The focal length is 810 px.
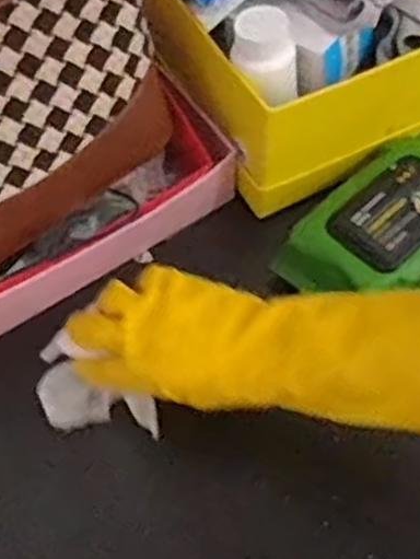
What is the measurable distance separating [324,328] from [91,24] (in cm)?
23.7

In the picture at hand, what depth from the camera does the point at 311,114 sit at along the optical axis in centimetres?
59.1

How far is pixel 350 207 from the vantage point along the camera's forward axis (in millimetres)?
585

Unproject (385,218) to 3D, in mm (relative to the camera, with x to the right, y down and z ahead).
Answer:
(123, -43, 578)

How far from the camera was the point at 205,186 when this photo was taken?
61.6 centimetres

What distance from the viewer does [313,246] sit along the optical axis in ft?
1.893

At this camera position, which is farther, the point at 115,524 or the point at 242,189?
the point at 242,189

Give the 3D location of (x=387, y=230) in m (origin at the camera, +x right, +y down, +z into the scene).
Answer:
(0.124, -0.034, 0.574)

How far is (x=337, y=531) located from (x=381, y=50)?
34.1cm

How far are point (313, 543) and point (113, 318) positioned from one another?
20.1 cm

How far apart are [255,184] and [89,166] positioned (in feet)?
0.410

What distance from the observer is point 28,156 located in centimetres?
52.1

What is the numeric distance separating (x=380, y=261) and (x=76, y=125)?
0.226 m

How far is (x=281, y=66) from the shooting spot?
555 millimetres

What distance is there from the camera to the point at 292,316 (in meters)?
0.473

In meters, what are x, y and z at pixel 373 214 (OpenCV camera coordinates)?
(0.115, -0.045, 0.579)

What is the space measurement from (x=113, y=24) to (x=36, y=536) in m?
0.335

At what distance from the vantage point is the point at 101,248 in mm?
604

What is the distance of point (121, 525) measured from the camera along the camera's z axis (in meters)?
0.534
